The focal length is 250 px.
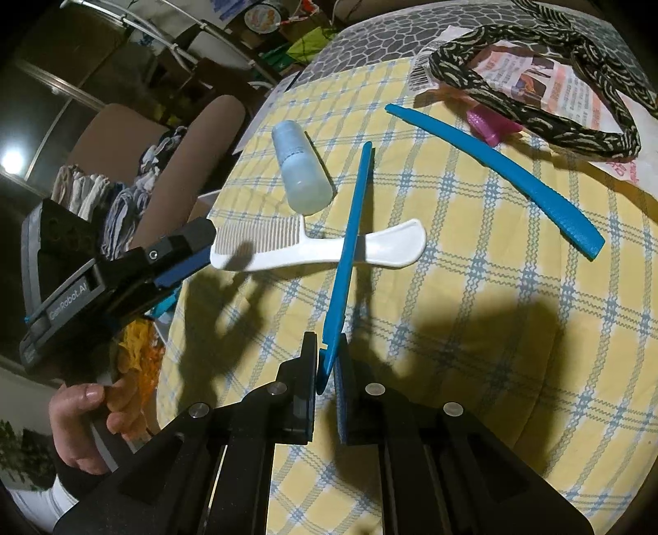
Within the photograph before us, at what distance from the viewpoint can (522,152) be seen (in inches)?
4.36

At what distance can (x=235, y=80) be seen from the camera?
67.1 cm

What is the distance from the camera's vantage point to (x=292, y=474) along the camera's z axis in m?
0.13

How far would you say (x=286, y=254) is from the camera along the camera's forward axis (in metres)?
0.16

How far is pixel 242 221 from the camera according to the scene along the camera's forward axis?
260 millimetres

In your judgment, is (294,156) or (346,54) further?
(346,54)

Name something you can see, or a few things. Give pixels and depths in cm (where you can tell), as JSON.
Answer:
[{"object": "patterned headband", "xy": [535, 103]}, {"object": "white comb", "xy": [313, 247], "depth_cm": 15.4}, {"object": "printed leaflet", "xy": [555, 82]}, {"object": "pale blue bottle", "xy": [302, 173], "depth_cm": 17.9}, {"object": "blue strip", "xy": [350, 230], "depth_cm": 13.8}]

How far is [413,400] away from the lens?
4.32 inches

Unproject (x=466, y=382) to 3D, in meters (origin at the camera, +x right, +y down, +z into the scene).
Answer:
(0.067, 0.053, 0.098)

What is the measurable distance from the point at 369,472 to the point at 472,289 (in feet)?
0.37

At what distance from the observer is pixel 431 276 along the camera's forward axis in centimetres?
12.7

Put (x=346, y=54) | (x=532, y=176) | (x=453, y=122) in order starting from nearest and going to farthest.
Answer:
(x=532, y=176)
(x=453, y=122)
(x=346, y=54)

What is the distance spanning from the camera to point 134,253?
10.6cm

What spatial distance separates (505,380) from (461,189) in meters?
0.11

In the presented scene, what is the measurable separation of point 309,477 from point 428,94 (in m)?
0.31

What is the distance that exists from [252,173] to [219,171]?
20.82 inches

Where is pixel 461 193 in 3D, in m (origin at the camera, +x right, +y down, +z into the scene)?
(0.080, -0.045, 0.130)

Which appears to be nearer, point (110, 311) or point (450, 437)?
point (450, 437)
